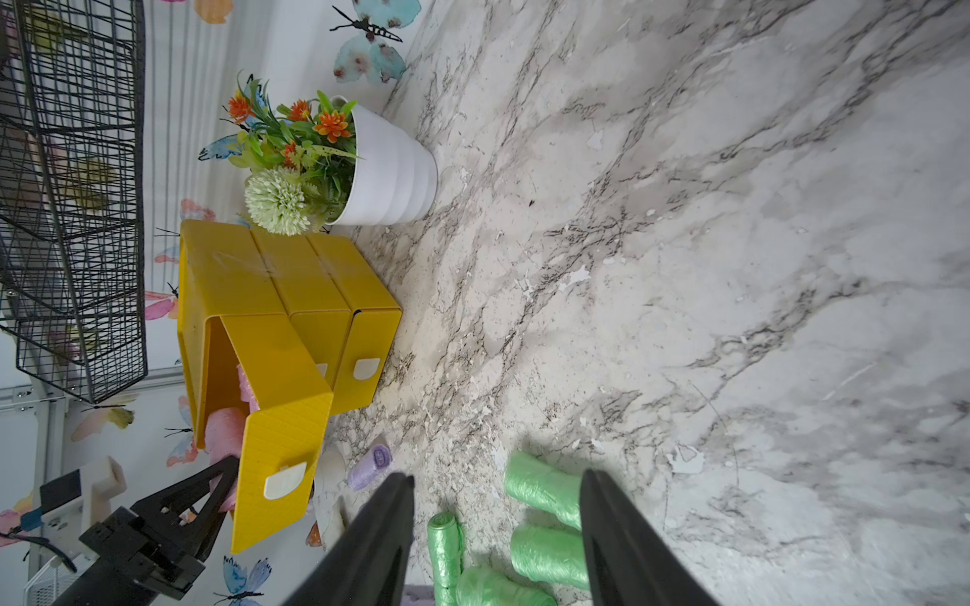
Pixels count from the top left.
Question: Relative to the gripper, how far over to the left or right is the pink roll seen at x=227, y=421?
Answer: Left 29.7 cm.

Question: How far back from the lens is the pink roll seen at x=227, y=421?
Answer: About 38.4 cm.

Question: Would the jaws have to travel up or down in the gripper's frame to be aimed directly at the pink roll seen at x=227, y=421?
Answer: Down.

